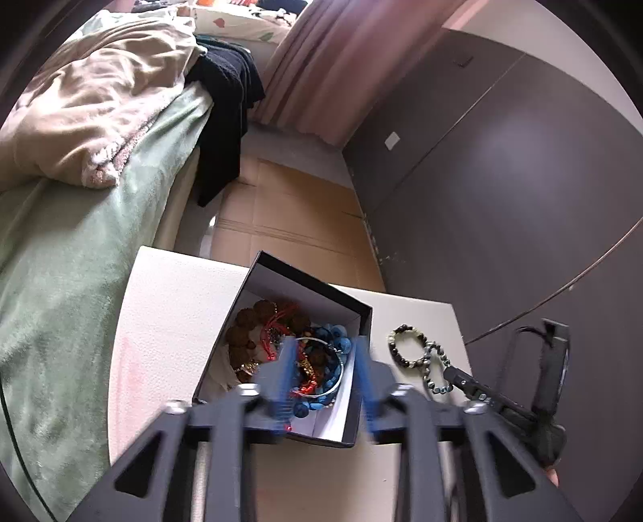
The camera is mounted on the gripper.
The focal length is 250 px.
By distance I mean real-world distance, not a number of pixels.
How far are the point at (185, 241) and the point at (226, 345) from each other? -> 67.1 cm.
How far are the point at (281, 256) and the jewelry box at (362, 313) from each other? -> 68.9 cm.
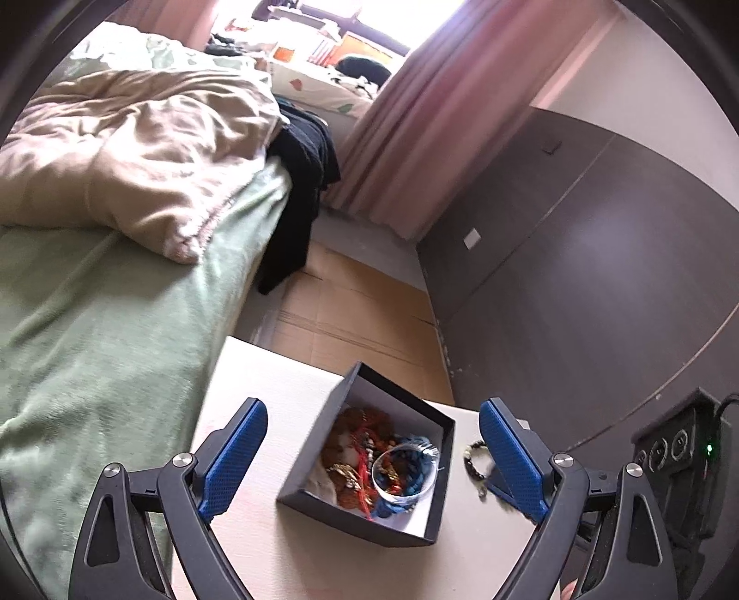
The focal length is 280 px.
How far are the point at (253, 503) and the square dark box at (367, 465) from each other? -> 9.4 cm.
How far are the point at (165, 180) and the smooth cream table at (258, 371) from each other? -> 24.7 cm.
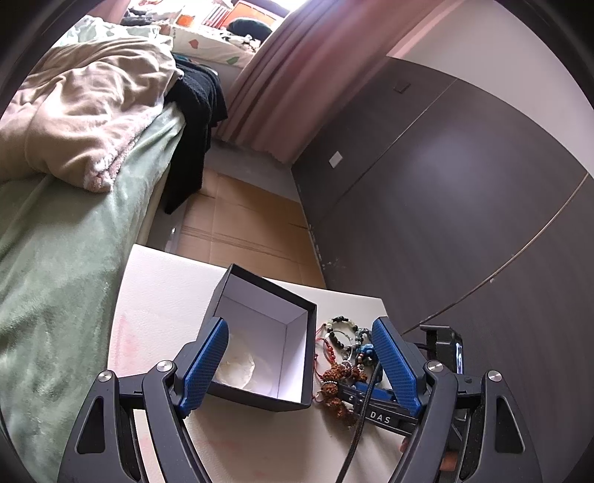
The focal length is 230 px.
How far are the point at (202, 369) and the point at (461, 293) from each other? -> 75.5 cm.
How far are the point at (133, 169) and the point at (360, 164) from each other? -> 107.2 cm.
